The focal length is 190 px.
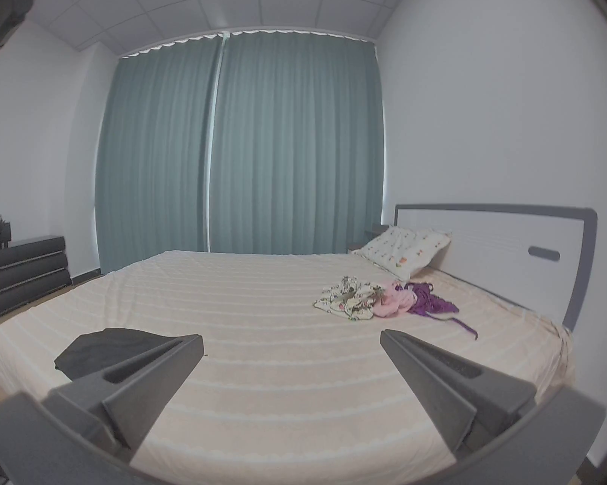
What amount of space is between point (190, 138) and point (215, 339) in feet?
6.51

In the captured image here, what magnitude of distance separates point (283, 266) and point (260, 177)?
99.7 centimetres

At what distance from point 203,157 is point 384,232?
1860 mm

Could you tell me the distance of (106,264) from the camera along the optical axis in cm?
169.7

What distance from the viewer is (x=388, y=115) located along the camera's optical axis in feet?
5.62

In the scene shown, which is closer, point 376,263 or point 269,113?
point 376,263

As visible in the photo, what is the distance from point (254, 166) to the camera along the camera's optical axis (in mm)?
1770

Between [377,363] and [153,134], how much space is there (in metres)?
2.58

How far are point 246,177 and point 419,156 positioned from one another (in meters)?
1.53

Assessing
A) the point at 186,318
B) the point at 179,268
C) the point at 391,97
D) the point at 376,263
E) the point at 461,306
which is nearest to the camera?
the point at 186,318

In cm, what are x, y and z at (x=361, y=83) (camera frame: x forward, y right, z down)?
(172.6, 66.7, -171.3)

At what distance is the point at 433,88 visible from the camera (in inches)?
40.64

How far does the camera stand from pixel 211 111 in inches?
62.86

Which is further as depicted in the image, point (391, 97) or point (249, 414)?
point (391, 97)

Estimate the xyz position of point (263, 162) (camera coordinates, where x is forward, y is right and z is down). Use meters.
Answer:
(1.773, -0.383, -0.778)

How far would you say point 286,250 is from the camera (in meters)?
1.94

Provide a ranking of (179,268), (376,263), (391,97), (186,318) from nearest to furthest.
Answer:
(186,318)
(179,268)
(376,263)
(391,97)

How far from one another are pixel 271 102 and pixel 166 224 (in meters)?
1.67

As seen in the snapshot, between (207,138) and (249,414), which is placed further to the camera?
(207,138)

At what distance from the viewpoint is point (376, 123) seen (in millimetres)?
1814

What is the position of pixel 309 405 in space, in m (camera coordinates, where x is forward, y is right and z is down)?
(0.311, 0.018, 0.314)

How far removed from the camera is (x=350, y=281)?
759 millimetres

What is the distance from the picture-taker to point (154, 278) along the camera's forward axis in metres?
0.85
